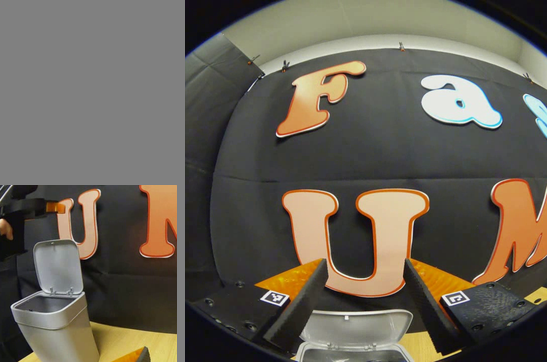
What distance is the spot at x=148, y=328 from the camera at? In cm, please. Digits only.
Answer:
66.0
What is the depth value of the grey desktop bin at pixel x=57, y=333? In cm, please. Digits only.
Answer:
41.3
The spot at x=93, y=346 nearer to the lens than the spot at x=102, y=247?
Answer:
Yes
